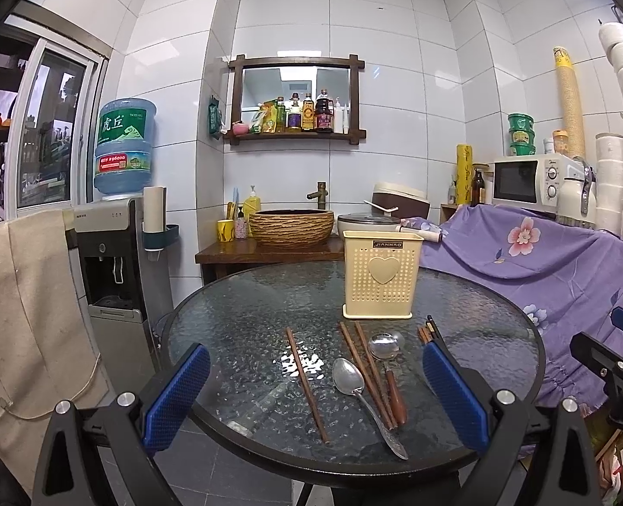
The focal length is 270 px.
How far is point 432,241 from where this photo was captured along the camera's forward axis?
39.48 inches

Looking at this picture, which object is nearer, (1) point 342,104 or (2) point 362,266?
(2) point 362,266

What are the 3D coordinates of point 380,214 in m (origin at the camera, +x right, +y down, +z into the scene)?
(0.319, -0.182, 1.197)

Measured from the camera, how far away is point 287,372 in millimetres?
333

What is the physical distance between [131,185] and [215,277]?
0.564 metres

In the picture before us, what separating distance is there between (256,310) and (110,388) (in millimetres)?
1098

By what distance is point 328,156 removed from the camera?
1432 mm

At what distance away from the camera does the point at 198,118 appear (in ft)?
3.225

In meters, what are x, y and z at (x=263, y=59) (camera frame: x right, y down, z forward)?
(-0.284, -1.143, 1.235)

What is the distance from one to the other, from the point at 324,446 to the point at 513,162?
1334mm

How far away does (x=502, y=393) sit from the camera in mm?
61

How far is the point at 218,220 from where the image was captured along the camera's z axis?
4.447 ft

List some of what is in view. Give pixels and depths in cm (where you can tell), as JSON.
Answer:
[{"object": "single brown chopstick", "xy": [305, 382], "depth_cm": 31.2}, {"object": "cream utensil holder", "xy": [379, 274], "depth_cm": 46.5}, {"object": "metal spoon", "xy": [363, 401], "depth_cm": 26.9}, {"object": "water dispenser", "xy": [115, 252]}, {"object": "woven basin", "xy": [291, 226], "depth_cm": 106.5}, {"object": "round glass table", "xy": [240, 321]}]

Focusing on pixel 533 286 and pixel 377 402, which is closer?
pixel 377 402

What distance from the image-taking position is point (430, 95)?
1.354 metres

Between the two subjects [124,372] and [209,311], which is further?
[124,372]

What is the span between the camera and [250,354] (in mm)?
373

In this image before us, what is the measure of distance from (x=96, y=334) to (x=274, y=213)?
1081 millimetres
